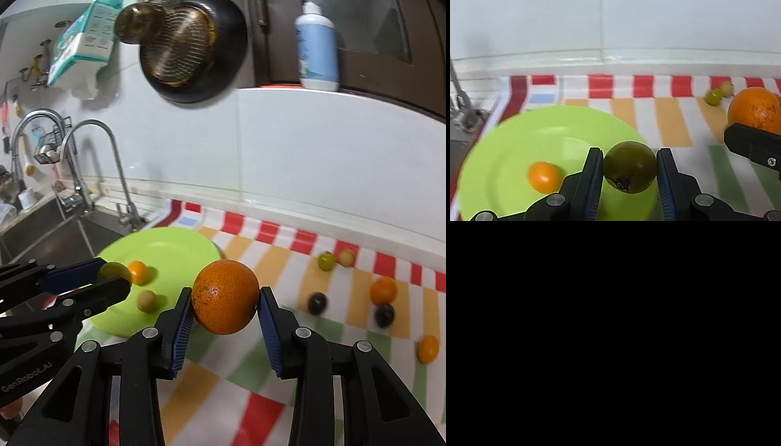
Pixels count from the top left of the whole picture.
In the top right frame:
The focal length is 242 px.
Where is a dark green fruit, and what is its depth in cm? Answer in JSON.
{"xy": [629, 173], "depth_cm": 11.3}
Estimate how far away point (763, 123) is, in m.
0.134
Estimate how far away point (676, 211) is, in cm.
7.5
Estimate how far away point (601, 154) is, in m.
0.119
